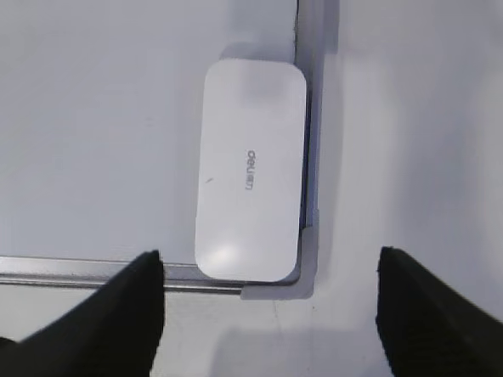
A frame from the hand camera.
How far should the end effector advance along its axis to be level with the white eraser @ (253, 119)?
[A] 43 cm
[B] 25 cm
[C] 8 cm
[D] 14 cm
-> D
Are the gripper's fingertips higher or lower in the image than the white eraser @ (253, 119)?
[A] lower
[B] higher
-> A
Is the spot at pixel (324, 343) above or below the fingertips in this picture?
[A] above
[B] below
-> B
